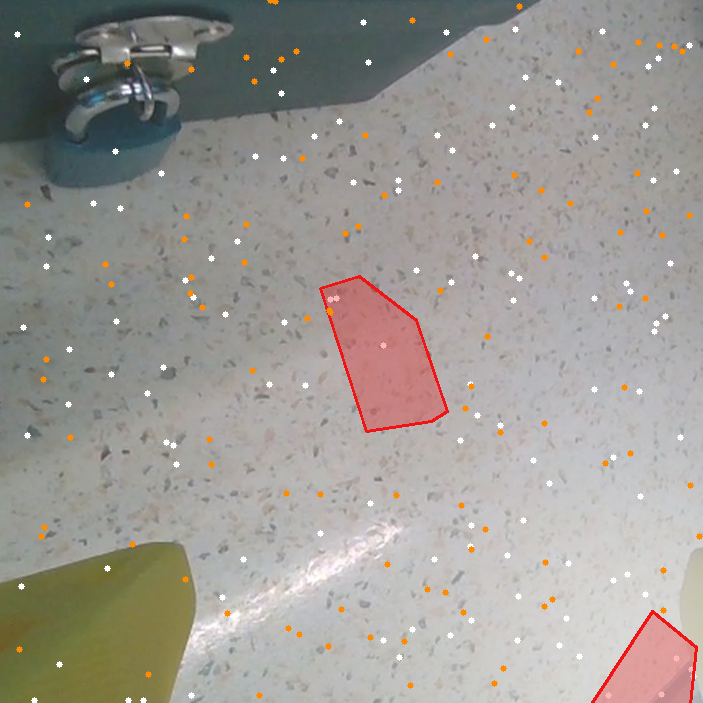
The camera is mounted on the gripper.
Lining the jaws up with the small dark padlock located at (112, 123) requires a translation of 2.5 in left and 2.2 in up.
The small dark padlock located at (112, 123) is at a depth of 4.9 in.
